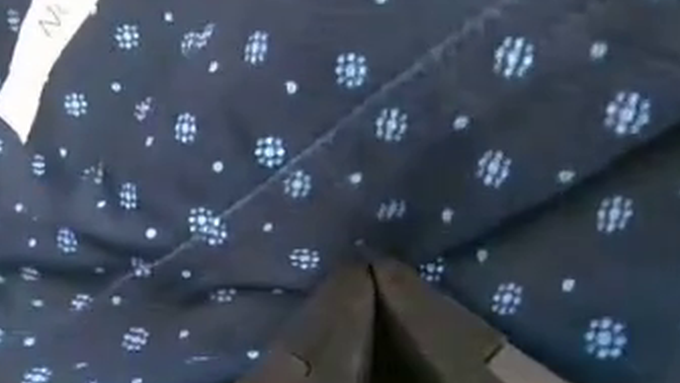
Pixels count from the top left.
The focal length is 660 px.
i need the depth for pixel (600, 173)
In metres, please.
0.089 metres.
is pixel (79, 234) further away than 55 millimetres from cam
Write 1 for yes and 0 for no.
1
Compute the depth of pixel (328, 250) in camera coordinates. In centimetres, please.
10.7 centimetres.
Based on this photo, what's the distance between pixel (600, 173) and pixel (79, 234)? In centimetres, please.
9.9 centimetres.
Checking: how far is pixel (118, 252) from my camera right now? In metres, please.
0.129 metres.
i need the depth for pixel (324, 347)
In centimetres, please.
7.3 centimetres.
